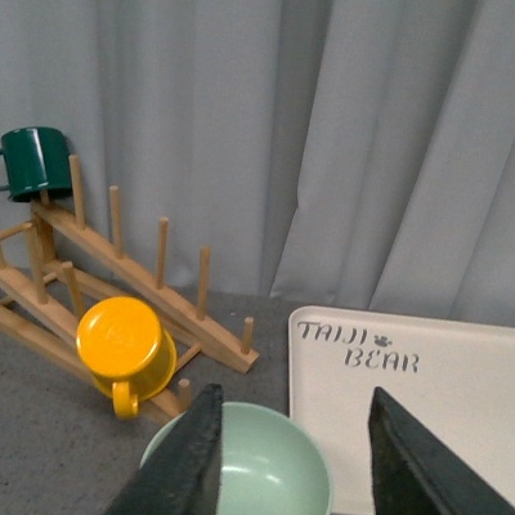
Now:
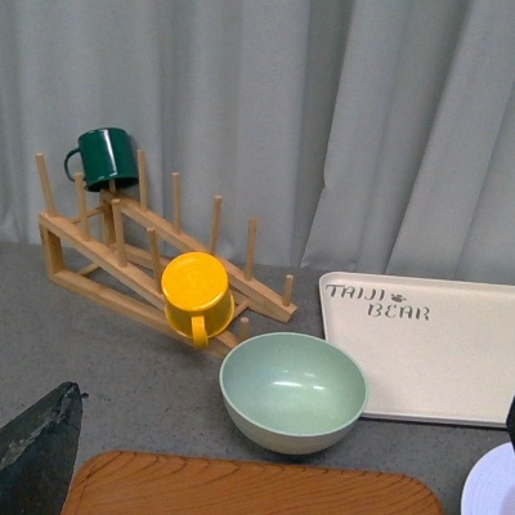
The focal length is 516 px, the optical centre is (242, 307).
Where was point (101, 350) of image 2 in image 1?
[9, 410]
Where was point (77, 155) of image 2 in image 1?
[0, 158]
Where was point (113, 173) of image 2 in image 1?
[43, 183]
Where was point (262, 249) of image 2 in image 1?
[224, 275]
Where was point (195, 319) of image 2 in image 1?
[117, 386]
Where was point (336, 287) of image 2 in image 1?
[310, 326]
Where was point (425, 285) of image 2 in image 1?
[415, 324]
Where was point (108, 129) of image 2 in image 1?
[38, 128]
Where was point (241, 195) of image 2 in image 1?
[198, 212]
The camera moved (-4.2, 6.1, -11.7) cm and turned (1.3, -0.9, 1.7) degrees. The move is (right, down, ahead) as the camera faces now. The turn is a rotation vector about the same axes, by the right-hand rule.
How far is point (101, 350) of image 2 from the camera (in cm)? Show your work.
Match in image 1: (9, 410)
Lens distortion: small
Corrected for the turn = (9, 410) rotated by (-1.3, 0.9, -1.7) degrees = (21, 428)
Shift in x = 21 - 101 = -80 px
Pixels from centre = 21 - 242 = -221 px
Depth = (focal length * move right - pixels from centre * move ahead) / shift = (516 * (-4.2) - (-221) * (-11.7)) / (-80) = (-2167.2 - 2585.7) / (-80) = -4752.9 / (-80) = 59.4 cm
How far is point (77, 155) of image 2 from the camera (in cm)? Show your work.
Match in image 1: (0, 158)
Lens distortion: small
Corrected for the turn = (0, 158) rotated by (-1.3, 0.9, -1.7) degrees = (7, 179)
Shift in x = 7 - 77 = -70 px
Pixels from centre = 7 - 242 = -235 px
Depth = (focal length * move right - pixels from centre * move ahead) / shift = (516 * (-4.2) - (-235) * (-11.7)) / (-70) = (-2167.2 - 2749.5) / (-70) = -4916.7 / (-70) = 70.2 cm
